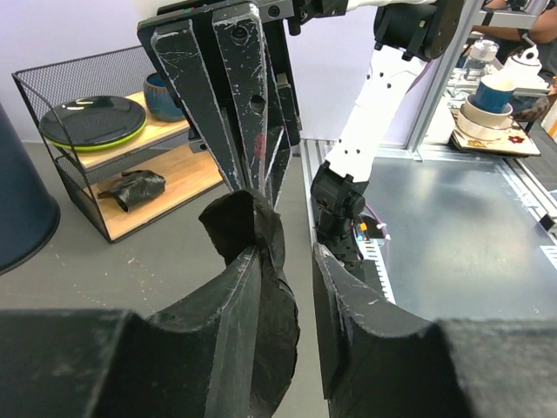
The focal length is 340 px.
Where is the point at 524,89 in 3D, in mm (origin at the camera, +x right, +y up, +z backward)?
(842, 420, -1173)

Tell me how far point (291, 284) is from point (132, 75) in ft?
1.546

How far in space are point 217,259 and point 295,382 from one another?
0.239m

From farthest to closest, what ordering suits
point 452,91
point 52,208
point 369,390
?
point 452,91 → point 52,208 → point 369,390

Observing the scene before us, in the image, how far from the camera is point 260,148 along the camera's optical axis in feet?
0.578

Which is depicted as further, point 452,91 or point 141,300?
point 452,91

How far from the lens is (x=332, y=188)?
547 millimetres

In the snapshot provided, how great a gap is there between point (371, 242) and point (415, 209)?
0.508ft

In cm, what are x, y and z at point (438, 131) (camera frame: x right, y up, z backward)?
(41.3, 20.9, -90.0)

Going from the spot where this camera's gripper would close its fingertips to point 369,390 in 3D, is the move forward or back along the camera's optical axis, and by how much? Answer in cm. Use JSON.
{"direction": "back", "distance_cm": 9.3}

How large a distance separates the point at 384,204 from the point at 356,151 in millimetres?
251

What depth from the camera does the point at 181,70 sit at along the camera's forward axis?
16.2 centimetres

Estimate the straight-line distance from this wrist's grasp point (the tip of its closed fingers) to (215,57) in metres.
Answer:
0.099

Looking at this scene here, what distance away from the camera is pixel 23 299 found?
505 mm

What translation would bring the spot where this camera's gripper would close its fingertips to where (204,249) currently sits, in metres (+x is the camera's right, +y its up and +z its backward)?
(-0.139, -0.051, -0.453)

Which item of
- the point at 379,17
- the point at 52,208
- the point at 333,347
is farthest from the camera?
the point at 52,208

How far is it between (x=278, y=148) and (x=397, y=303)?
429 millimetres

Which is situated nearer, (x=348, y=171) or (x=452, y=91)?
(x=348, y=171)

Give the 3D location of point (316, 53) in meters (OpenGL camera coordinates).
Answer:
(0.072, 0.338, -0.735)

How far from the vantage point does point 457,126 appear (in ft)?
3.007

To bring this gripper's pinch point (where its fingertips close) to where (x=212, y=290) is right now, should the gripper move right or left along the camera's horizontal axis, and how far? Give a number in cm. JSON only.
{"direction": "left", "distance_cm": 2.0}

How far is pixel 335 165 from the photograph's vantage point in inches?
21.16

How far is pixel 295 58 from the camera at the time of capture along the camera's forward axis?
29.16 inches

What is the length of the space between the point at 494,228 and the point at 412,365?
796 mm

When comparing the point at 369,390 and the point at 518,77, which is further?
the point at 518,77

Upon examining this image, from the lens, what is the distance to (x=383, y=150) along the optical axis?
877 millimetres

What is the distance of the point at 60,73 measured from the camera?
0.533 metres
